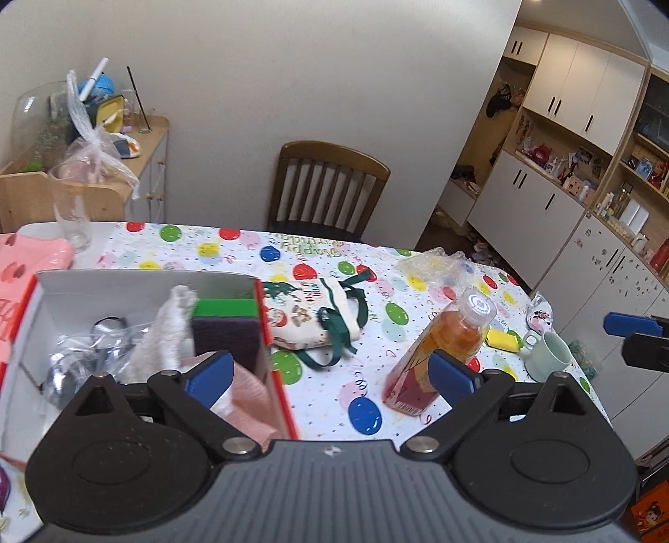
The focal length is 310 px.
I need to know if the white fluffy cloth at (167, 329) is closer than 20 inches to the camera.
Yes
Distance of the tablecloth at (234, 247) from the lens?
Around 20.8 inches
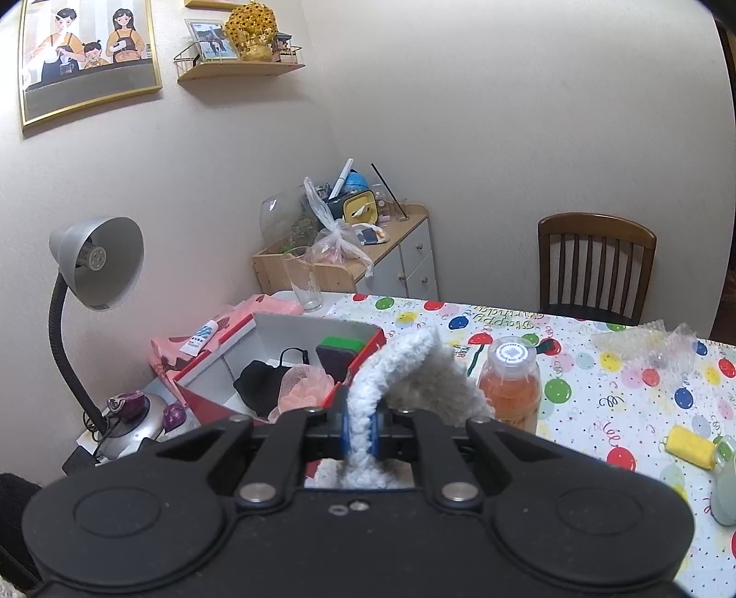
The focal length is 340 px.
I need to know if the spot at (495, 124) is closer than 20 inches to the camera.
No
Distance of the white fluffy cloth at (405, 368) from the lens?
Around 5.4 inches
